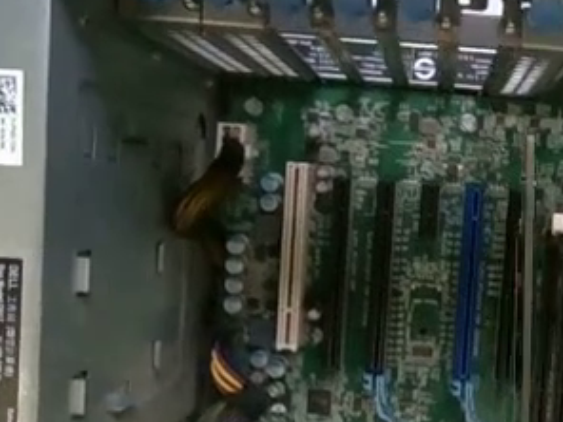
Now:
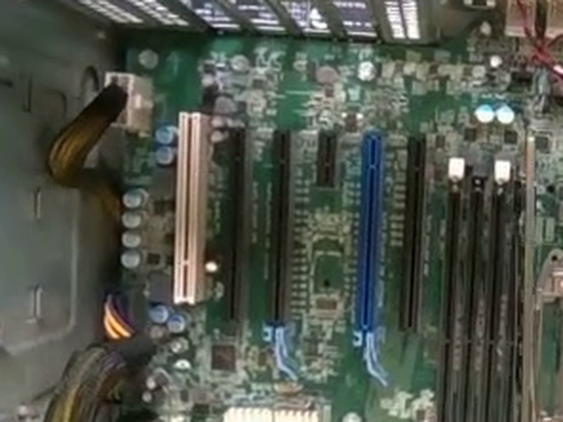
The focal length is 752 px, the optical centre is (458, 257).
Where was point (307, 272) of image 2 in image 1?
[403, 320]
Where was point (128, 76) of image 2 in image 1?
[239, 126]
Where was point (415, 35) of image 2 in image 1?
[524, 91]
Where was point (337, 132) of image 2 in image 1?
[439, 182]
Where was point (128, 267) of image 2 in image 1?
[230, 312]
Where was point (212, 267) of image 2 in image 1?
[314, 314]
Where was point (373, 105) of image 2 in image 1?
[474, 156]
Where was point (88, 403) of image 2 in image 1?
out of view
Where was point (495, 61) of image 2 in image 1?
out of view
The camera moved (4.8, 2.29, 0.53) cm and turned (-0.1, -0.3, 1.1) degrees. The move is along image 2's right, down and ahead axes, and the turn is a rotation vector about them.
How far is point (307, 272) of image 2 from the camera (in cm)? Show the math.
In image 1: (403, 320)
Lens distortion: small
Without the rotation = (403, 320) rotated by (0.1, 0.3, -1.1) degrees = (408, 320)
Shift in x = 408 - 307 = 101 px
Pixels from centre = 408 - 458 = -50 px
Depth = (focal length · move right - pixels from centre · move ahead) / shift = (752 · 4.8 - (-50) · 0.53) / 101 = (3609.6 - (-26.5)) / 101 = 3636.1 / 101 = 36.0 cm
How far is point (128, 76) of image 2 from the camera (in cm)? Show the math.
In image 1: (239, 126)
Lens distortion: small
Without the rotation = (239, 126) rotated by (0.1, 0.3, -1.1) degrees = (241, 129)
Shift in x = 241 - 128 = 113 px
Pixels from centre = 241 - 458 = -217 px
Depth = (focal length · move right - pixels from centre · move ahead) / shift = (752 · 4.8 - (-217) · 0.53) / 113 = (3609.6 - (-115.01)) / 113 = 3724.61 / 113 = 33.0 cm
